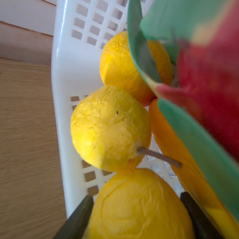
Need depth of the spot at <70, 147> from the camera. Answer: 12.8 cm.
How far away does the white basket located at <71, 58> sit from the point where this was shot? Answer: 15.7 cm.
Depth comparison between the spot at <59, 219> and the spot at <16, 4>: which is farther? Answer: The spot at <16, 4>.
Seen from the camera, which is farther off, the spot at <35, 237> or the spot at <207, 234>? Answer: The spot at <35, 237>.
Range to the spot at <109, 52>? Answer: 11.6 cm.
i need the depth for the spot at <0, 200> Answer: 14.2 cm.
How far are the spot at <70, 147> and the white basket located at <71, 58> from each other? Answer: 8.7 cm.
